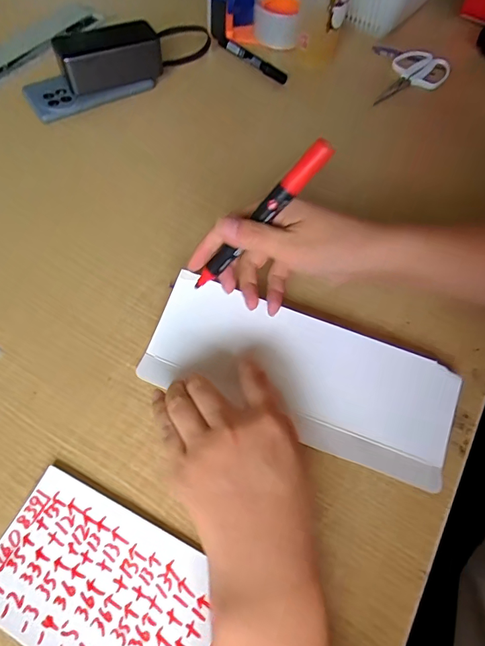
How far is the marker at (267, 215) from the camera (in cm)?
31.4
